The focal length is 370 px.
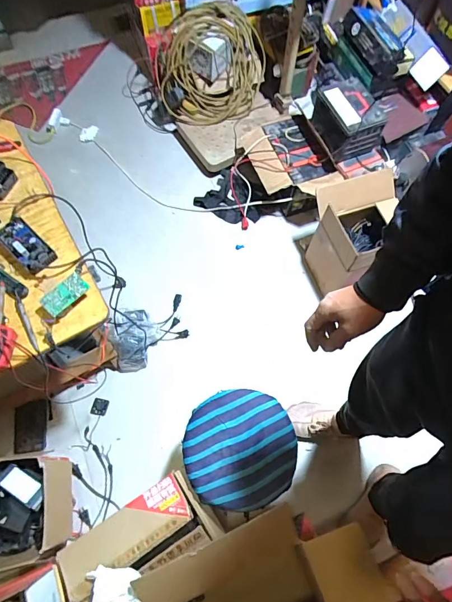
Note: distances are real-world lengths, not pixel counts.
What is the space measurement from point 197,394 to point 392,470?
671 mm

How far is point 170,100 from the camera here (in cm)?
146.0

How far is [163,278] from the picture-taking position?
1389mm

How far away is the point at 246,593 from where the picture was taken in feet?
3.461

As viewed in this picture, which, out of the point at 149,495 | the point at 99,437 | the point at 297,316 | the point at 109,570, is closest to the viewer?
the point at 109,570

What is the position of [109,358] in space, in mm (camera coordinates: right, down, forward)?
(-384, 191, 1232)

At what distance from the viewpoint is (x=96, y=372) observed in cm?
122.9

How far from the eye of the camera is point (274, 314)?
138.5 cm

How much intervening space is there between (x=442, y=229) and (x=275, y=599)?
45.92 inches

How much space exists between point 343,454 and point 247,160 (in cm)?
112.1

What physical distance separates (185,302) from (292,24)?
1052mm

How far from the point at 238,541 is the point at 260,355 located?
2.062 ft

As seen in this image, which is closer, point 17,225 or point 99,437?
point 17,225

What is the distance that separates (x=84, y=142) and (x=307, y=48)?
3.303ft

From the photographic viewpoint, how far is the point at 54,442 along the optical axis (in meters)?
1.195

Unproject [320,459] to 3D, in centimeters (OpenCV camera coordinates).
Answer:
(31.7, 53.4, 122.5)

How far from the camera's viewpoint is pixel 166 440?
122.7 centimetres

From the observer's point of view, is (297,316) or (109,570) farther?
(297,316)

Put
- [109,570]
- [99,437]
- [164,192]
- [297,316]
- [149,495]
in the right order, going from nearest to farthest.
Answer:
[109,570] < [149,495] < [99,437] < [297,316] < [164,192]

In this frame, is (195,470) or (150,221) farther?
(150,221)

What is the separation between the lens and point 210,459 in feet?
2.952

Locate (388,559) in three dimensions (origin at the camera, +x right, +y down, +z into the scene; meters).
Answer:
(0.466, 0.742, 1.036)

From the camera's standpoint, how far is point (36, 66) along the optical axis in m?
1.645
